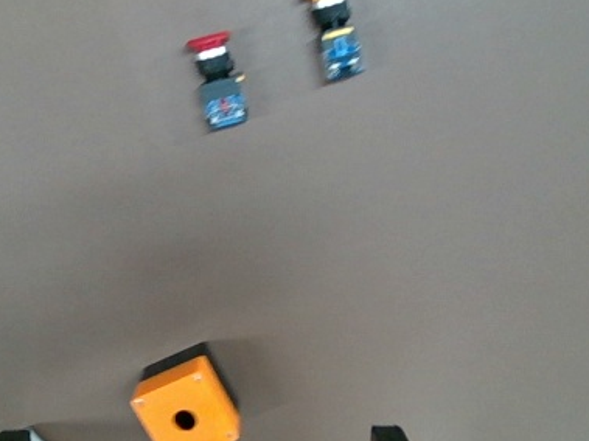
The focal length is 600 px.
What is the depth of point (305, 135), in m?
0.541
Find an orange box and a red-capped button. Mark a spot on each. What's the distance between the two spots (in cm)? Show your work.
Orange box: at (185, 406), depth ≈ 54.1 cm
Red-capped button: at (216, 81), depth ≈ 51.1 cm
Gap across the image ≈ 28.7 cm
Depth gap = 54.1 − 51.1 = 3.0 cm
Total distance = √(gap across the image² + depth gap²) = √(28.7² + 3.0²) = 28.9 cm
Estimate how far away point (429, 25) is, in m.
0.514
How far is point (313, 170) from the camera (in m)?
0.549
